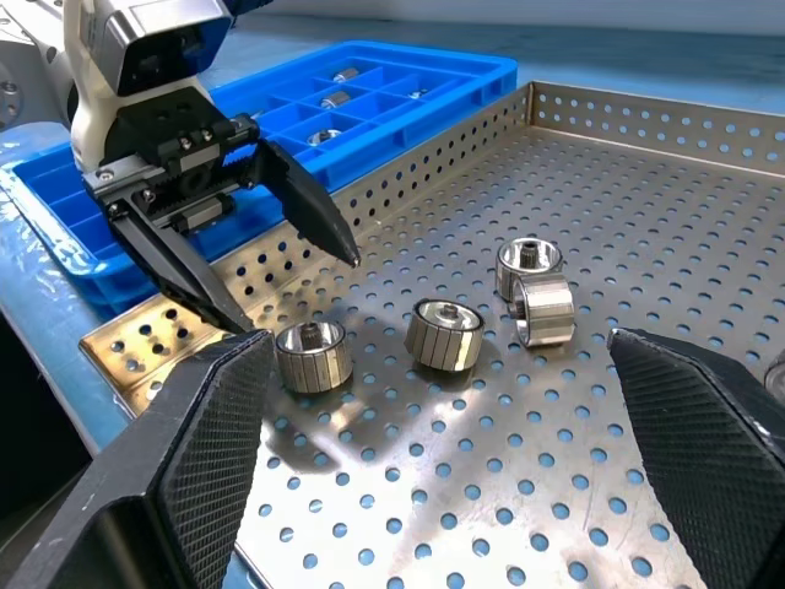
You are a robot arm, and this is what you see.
width of the metal roller located at (x=445, y=330)?
A) 33mm B) 15mm
=> A
Distance from camera: which is greater, the compartmented bright blue plastic tray or the metal roller located at (x=445, y=330)?
A) the metal roller B) the compartmented bright blue plastic tray
=> B
Give the 3D distance separating the compartmented bright blue plastic tray located at (x=69, y=232) and the metal roller located at (x=445, y=330).
A) 159mm B) 229mm
=> B
